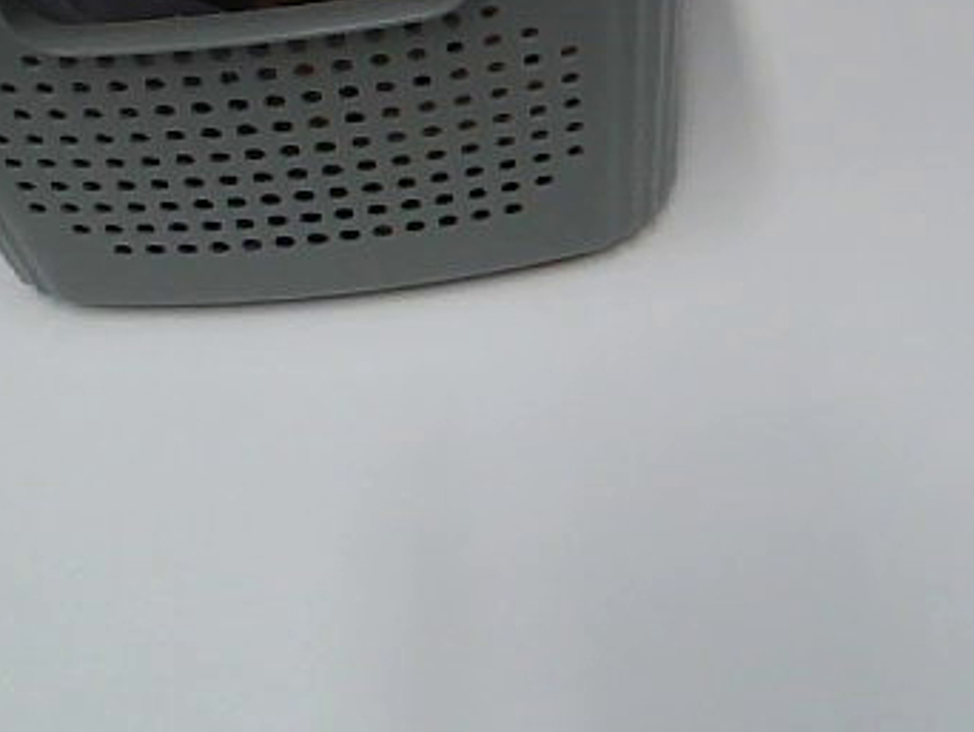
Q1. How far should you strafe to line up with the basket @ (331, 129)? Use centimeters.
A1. left 3.4

